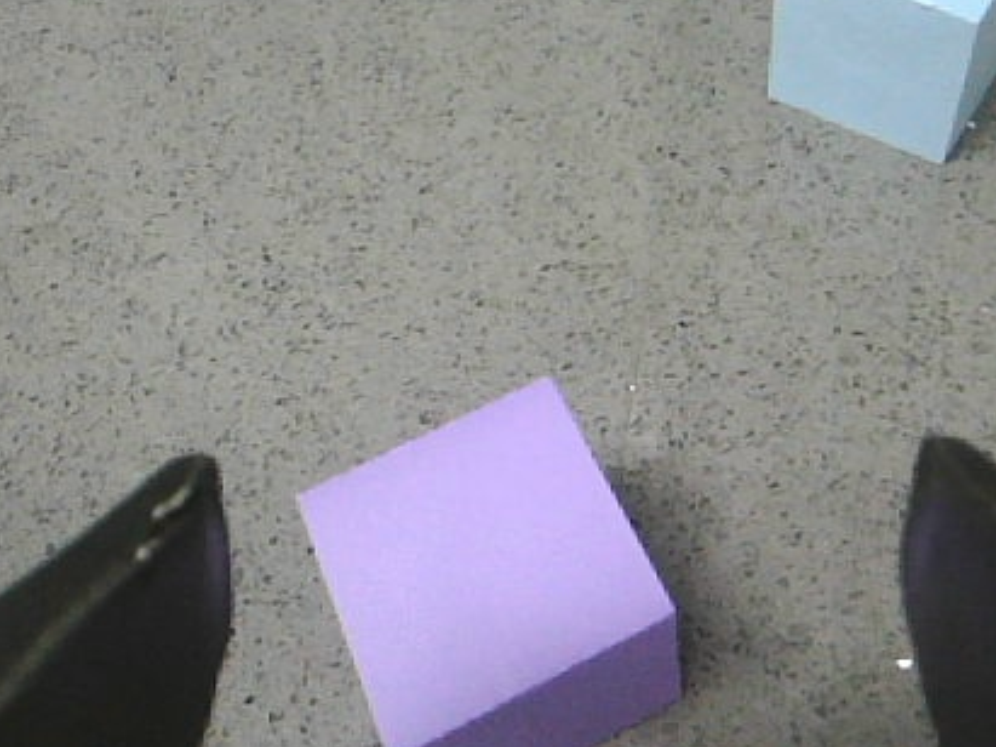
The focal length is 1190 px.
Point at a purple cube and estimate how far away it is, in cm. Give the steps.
Location: (505, 607)
Opposite edges: (360, 666), (631, 530)
Apparent size = sqrt((631 - 360)^2 + (666 - 530)^2) = 303 px
Actual size: about 5.9 cm
Depth = focal length * actual size / apparent size = 1190 * 5.9 / 303 = 23.2 cm
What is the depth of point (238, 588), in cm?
30.8
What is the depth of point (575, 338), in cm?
34.3
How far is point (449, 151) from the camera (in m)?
0.388
